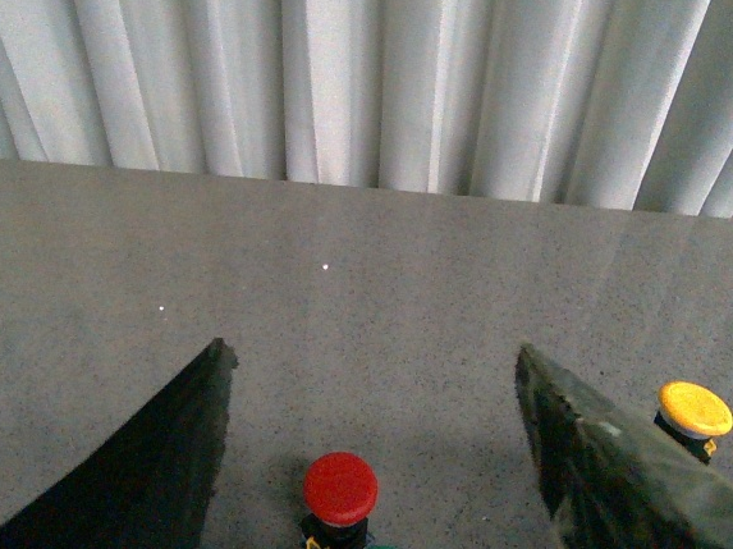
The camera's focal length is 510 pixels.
Operator: Shift needed to aim at the red-capped push button @ (339, 493), excluding any forward motion in cm?
Robot: left 0.1, down 16.0
Operator: If the hand keeps moving straight where it points, how far until the fingertips are level with the red-capped push button @ (339, 493) in cm? Number only.
Robot: 7.9
